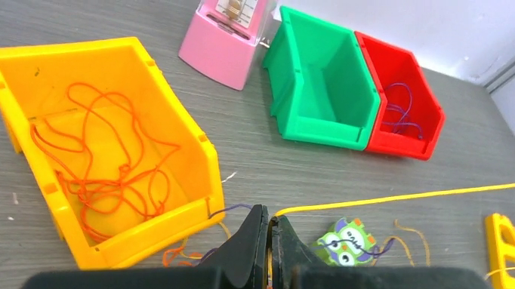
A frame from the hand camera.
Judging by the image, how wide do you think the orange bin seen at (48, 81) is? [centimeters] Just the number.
12.0

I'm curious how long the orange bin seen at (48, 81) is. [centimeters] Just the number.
18.2

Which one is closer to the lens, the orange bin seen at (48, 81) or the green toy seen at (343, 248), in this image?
orange bin

